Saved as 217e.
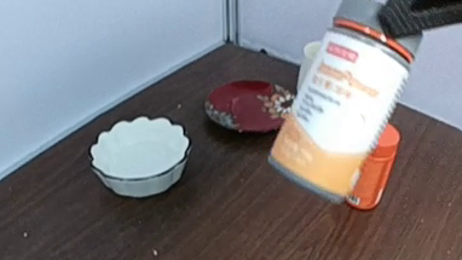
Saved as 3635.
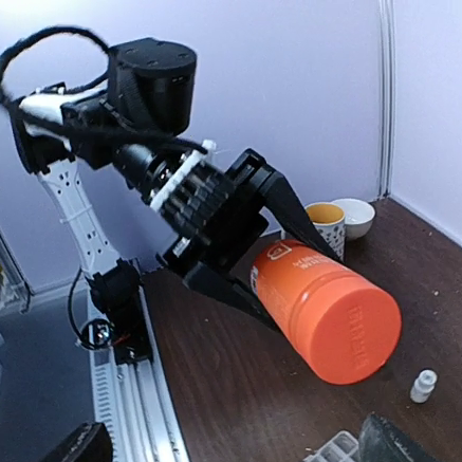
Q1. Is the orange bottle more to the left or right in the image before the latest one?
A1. right

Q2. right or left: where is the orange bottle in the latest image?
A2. right

